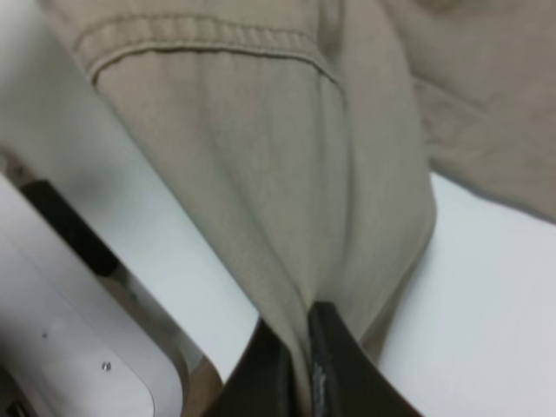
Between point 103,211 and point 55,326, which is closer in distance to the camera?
point 103,211

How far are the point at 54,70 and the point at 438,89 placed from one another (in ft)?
0.80

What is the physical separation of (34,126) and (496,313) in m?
0.33

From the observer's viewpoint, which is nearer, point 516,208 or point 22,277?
point 516,208

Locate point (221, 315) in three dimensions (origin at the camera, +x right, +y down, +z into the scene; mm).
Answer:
(-40, 72, 355)

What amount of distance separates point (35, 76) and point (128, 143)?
71mm

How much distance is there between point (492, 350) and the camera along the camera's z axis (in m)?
0.36

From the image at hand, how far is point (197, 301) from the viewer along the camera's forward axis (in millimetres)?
354

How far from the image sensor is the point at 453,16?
13.01 inches

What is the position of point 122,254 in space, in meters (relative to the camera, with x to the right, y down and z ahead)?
(-0.104, 0.030, 0.349)

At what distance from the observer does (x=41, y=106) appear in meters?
0.34

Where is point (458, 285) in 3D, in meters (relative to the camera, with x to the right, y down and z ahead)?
(0.120, 0.051, 0.358)

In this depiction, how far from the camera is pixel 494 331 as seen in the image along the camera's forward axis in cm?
36.3

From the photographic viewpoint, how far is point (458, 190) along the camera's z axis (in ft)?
1.15

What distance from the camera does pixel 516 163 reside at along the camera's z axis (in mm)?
341

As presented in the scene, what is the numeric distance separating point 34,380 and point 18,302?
8.6 cm

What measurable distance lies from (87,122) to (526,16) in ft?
0.93

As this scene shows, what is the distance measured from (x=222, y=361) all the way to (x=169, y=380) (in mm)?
264

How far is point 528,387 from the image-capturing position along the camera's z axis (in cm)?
36.8

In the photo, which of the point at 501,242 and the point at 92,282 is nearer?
the point at 501,242

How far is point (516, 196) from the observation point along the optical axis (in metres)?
0.34
